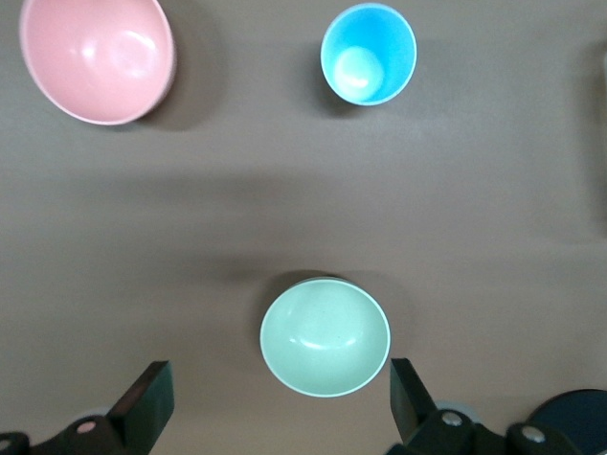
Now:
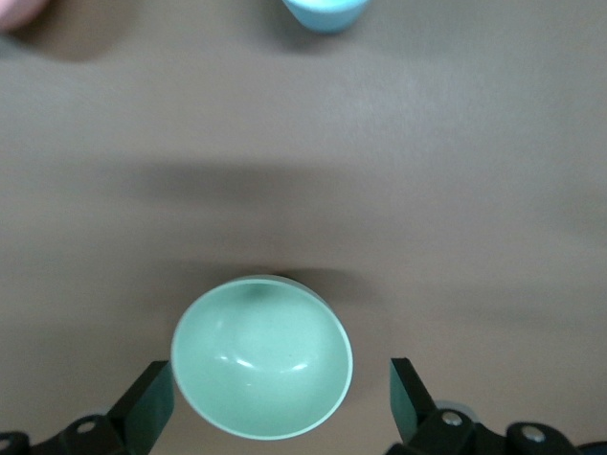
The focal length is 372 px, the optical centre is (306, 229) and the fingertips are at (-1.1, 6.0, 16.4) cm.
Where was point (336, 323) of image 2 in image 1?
[375, 305]
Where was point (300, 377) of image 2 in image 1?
[349, 351]
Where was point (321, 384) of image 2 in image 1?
[366, 354]
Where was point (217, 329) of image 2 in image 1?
[288, 320]
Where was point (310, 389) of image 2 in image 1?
[358, 358]
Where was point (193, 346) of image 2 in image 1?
[273, 333]
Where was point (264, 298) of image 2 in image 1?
[321, 293]
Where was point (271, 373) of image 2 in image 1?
[328, 349]
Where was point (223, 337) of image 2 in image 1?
[293, 325]
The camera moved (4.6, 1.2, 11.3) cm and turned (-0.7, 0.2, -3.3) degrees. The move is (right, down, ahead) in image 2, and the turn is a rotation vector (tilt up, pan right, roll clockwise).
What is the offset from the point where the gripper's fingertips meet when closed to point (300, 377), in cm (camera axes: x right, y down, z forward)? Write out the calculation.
In image 1: (349, 351)
Lens distortion: small
With the camera's turn undone = (349, 351) rotated by (0.7, -0.2, 3.3) degrees = (341, 348)
Parallax in x = 341 - 300 = 41 px
Pixels from centre = 341 - 306 = 35 px
Depth = (focal length * move right - pixels from centre * move ahead) / parallax = (372 * 4.6 - 35 * 11.3) / 41 = (1711.2 - 395.5) / 41 = 1315.7 / 41 = 32.1 cm
Right of the camera = (x - centre x) * depth / focal length = (300 - 306) * 32.1 / 372 = -0.5 cm
Down from the camera = (y - centre y) * depth / focal length = (377 - 229) * 32.1 / 372 = 12.8 cm
From the fingertips = (right, down, depth) - fingertips = (-0.5, 12.8, 32.1) - (-1.1, 6.0, 16.4) = (0.6, 6.8, 15.7) cm
Between the fingers? no
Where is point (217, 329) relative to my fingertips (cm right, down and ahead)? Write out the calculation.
In image 1: (288, 320)
Lens distortion: small
With the camera's turn undone = (288, 320) rotated by (0.7, -0.2, 3.3) degrees = (282, 314)
Parallax in x = 282 - 217 = 65 px
Pixels from centre = 282 - 306 = -24 px
Depth = (focal length * move right - pixels from centre * move ahead) / parallax = (372 * 4.6 - (-24) * 11.3) / 65 = (1711.2 - (-271.2)) / 65 = 1982.4 / 65 = 30.5 cm
Right of the camera = (x - centre x) * depth / focal length = (217 - 306) * 30.5 / 372 = -7.3 cm
Down from the camera = (y - centre y) * depth / focal length = (329 - 229) * 30.5 / 372 = 8.2 cm
From the fingertips = (right, down, depth) - fingertips = (-7.3, 8.2, 30.5) - (-1.1, 6.0, 16.4) = (-6.2, 2.2, 14.1) cm
Between the fingers? no
